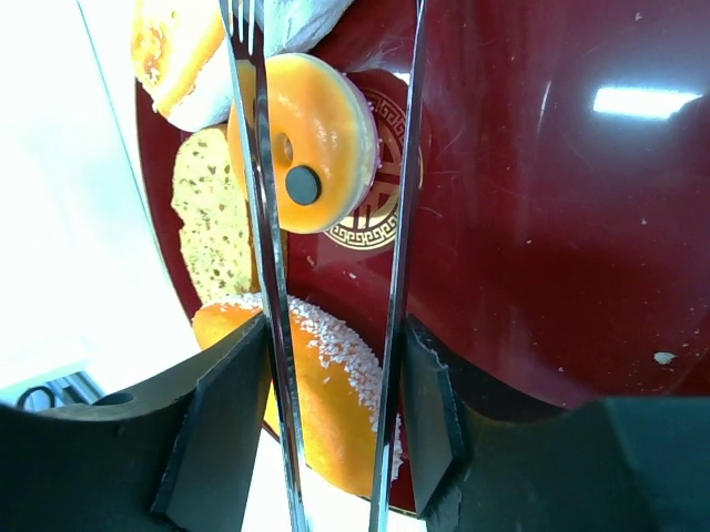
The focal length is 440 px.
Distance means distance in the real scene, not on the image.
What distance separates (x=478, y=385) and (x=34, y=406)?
0.65m

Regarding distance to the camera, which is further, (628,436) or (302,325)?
(302,325)

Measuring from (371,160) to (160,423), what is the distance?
12.6 centimetres

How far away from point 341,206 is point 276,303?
54mm

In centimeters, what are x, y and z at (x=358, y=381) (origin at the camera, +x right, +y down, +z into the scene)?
(0.1, 4.4, 17.6)

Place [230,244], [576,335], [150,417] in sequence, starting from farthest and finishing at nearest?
1. [230,244]
2. [576,335]
3. [150,417]

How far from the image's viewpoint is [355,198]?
0.549 ft

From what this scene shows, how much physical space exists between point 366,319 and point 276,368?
8.3cm

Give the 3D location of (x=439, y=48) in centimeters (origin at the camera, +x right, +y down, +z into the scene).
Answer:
(3.0, -8.1, 15.5)

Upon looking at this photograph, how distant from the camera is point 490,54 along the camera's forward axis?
0.474 feet

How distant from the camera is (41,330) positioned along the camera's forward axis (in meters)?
0.27

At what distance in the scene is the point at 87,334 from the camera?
289 millimetres

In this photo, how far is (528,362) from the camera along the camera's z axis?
0.16 meters

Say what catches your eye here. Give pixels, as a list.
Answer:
- ring donut (304, 155)

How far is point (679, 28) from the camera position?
113mm

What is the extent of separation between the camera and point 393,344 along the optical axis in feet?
0.43

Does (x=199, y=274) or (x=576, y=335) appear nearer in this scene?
(x=576, y=335)

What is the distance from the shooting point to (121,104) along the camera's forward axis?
0.31 m
